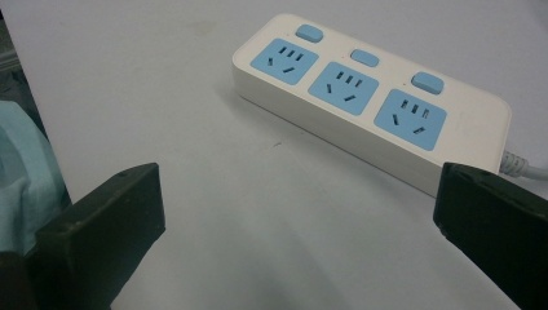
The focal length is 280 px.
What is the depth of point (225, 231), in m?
0.152
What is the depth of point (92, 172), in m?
0.168
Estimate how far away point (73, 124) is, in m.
0.186
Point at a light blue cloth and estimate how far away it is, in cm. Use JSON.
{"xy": [20, 168], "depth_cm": 17.5}
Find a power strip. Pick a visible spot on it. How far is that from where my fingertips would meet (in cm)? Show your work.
Where the fingertips would meet: pixel (295, 171), depth ~ 11.2 cm
Power strip: pixel (368, 97), depth ~ 16.5 cm
Ahead = object depth - fingertip depth = 16.5 - 11.2 = 5.3 cm
Right of the fingertips ~ 4.7 cm
Down from the fingertips ~ -4.0 cm
Distance = sqrt(ahead**2 + right**2 + down**2) = sqrt(5.3**2 + 4.7**2 + (-4.0)**2) = 8.1 cm
